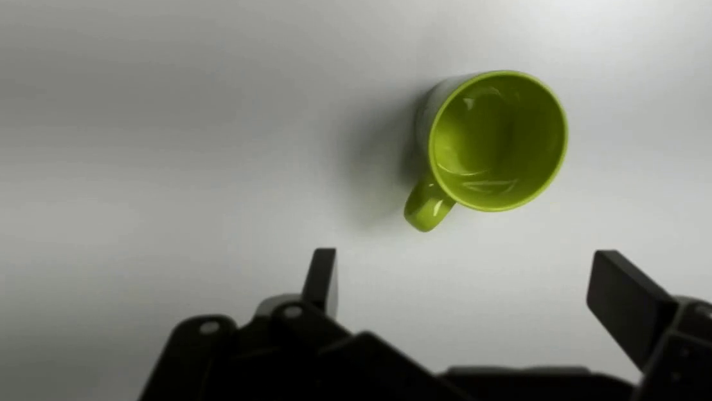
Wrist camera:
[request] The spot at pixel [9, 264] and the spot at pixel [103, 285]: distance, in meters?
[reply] 0.077
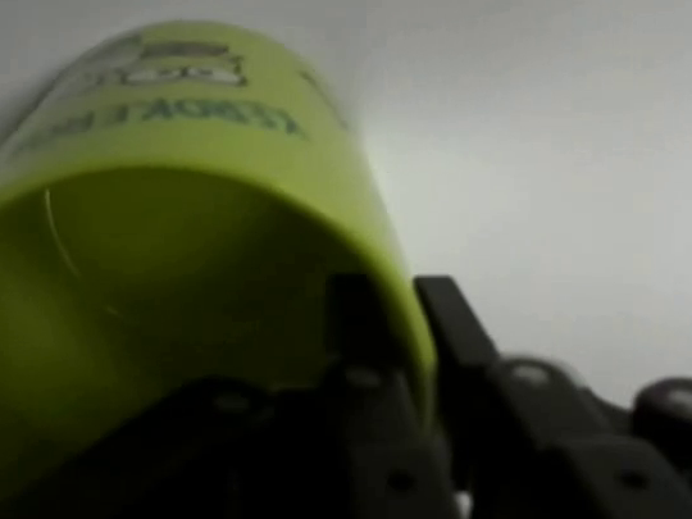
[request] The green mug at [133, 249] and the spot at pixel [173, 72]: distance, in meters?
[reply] 0.062
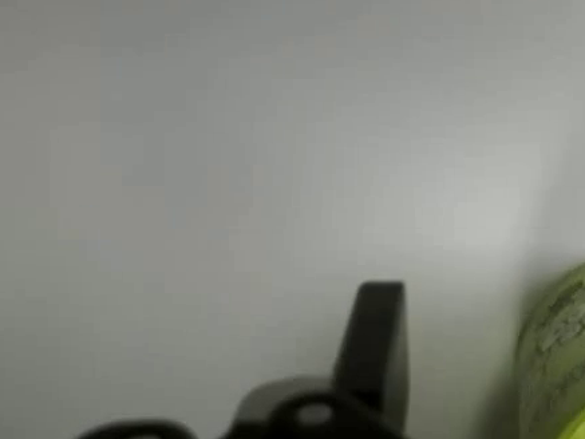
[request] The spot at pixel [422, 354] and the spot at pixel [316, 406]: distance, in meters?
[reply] 0.209
